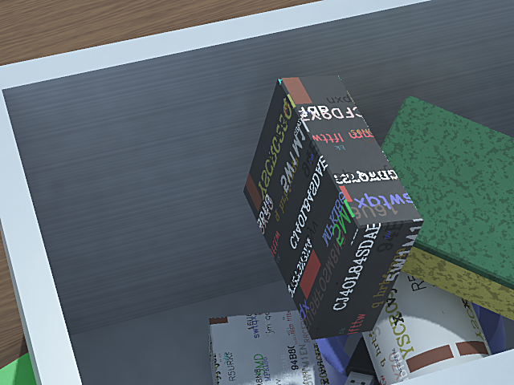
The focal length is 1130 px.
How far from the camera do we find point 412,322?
507 millimetres

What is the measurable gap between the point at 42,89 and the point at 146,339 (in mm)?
215

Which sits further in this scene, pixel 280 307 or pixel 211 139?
pixel 280 307

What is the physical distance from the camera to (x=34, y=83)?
0.47 meters

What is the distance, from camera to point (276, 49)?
0.51m

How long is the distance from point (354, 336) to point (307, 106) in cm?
22.4

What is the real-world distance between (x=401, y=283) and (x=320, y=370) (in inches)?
4.50

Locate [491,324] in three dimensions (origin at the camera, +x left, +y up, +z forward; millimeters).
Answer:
(-117, -66, 567)

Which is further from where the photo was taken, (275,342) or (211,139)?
(275,342)

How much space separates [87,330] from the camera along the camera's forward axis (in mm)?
649

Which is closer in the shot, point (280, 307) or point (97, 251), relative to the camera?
point (97, 251)

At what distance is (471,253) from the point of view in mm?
486

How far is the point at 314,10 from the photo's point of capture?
508 mm

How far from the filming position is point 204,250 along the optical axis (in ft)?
2.04

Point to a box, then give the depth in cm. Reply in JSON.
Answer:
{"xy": [329, 206], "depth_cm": 44.8}

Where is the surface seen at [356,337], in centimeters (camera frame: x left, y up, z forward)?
(-5.8, -8.4, 65.8)

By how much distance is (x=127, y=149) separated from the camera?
1.738ft

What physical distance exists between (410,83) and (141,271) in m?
0.18
